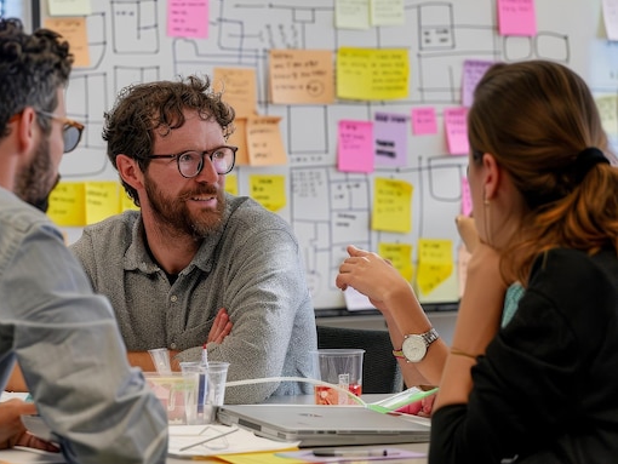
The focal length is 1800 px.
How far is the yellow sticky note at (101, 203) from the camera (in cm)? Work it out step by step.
Edge pixels: (96, 181), (96, 222)
Real size ≈ 14.8 cm
Apparent size = 222 - 181 = 41 px
Distance = focal length × real size / apparent size = 1800 × 14.8 / 41 = 649.8 cm
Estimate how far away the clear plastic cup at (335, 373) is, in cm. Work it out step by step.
Edge pixels: (338, 349), (338, 404)
Real size ≈ 11.5 cm
Apparent size = 404 - 349 = 55 px
Distance = focal length × real size / apparent size = 1800 × 11.5 / 55 = 376.4 cm
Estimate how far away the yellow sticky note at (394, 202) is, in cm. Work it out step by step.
Edge pixels: (391, 177), (391, 232)
Real size ≈ 20.7 cm
Apparent size = 232 - 177 = 55 px
Distance = focal length × real size / apparent size = 1800 × 20.7 / 55 = 677.5 cm
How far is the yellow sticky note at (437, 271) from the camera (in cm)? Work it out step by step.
Edge pixels: (429, 238), (426, 296)
Real size ≈ 22.1 cm
Apparent size = √((429 - 426)² + (296 - 238)²) = 58 px
Distance = focal length × real size / apparent size = 1800 × 22.1 / 58 = 685.9 cm
